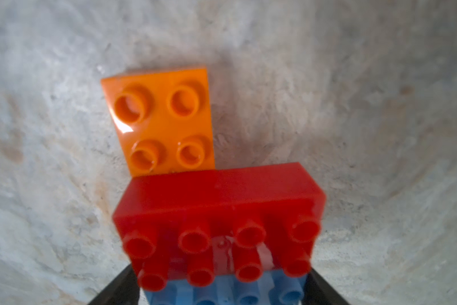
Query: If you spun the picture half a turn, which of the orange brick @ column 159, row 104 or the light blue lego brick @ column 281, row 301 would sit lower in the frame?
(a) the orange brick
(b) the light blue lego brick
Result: a
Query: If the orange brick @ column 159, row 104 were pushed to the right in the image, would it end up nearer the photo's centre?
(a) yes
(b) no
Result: a
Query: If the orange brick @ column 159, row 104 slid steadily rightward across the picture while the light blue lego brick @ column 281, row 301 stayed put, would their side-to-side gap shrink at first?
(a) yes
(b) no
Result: a
